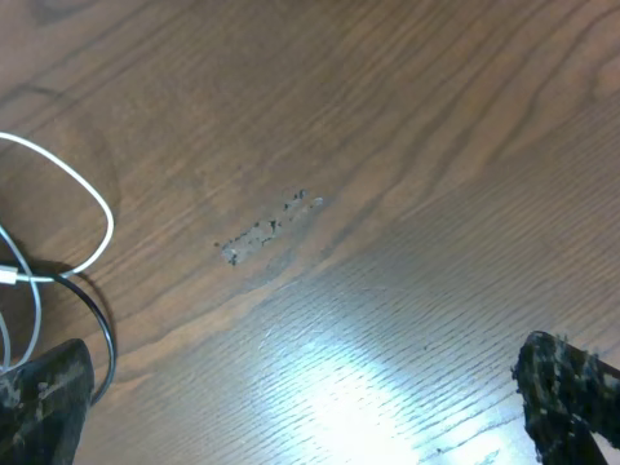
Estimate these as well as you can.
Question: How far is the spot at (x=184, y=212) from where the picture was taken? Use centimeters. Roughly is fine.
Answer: In this image, the depth of the spot at (x=184, y=212) is roughly 30 cm.

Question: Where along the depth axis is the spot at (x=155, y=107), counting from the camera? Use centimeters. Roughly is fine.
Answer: The spot at (x=155, y=107) has a depth from the camera of 29 cm.

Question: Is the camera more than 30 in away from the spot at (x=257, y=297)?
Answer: No

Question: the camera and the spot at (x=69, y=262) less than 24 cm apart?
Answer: No

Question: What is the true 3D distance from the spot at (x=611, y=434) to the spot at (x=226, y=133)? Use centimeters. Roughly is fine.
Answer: From the spot at (x=611, y=434) to the spot at (x=226, y=133) it is 27 cm.

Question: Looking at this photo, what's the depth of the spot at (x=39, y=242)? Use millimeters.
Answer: Looking through the camera, the spot at (x=39, y=242) is about 309 mm away.

